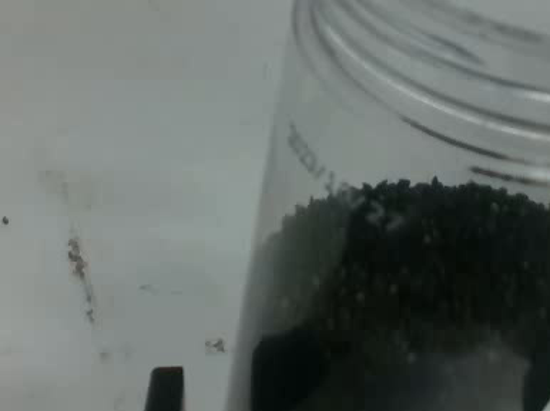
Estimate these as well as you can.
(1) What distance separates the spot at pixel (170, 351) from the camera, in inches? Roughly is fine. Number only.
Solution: 11
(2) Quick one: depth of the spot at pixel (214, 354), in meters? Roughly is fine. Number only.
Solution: 0.28
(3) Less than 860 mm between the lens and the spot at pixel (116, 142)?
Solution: Yes
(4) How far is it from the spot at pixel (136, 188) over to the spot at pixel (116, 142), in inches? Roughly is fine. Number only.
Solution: 1
